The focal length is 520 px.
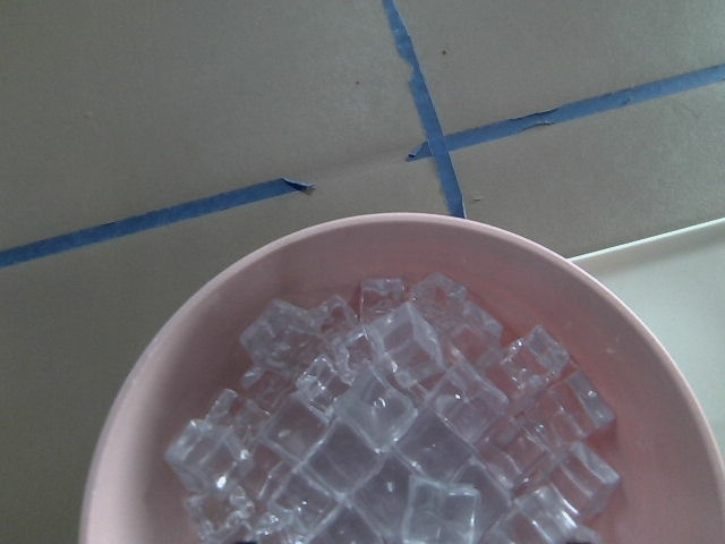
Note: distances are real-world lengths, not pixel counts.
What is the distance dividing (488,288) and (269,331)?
0.093 metres

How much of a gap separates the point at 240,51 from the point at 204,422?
0.730 feet

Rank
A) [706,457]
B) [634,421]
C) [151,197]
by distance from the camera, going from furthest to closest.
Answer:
[151,197] > [634,421] > [706,457]

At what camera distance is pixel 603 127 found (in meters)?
0.299

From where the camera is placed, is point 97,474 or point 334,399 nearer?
point 97,474

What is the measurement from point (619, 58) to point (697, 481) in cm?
24.1

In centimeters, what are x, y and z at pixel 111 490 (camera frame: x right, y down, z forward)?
(-8.7, 7.5, 17.9)

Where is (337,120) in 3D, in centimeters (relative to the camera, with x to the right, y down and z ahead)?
(-1.6, -8.7, 30.5)

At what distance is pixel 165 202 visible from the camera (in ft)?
0.976

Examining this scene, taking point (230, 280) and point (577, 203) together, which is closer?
point (230, 280)

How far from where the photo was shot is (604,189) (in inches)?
11.44

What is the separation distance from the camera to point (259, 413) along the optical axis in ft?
0.719

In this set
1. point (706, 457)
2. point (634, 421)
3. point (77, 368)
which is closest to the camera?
point (706, 457)

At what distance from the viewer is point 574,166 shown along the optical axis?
0.966 ft

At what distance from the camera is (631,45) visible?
31.1 centimetres

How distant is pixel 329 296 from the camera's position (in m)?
0.226

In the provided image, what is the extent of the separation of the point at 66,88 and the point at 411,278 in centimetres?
24.8

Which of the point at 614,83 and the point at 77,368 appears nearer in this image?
the point at 77,368

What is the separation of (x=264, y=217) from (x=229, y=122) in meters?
0.063

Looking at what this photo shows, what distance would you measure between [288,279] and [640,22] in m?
0.273

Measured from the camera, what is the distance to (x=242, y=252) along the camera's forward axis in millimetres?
289

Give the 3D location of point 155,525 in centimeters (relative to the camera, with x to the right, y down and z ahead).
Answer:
(-7.8, 9.5, 19.5)

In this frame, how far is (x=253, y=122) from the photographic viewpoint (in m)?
0.307
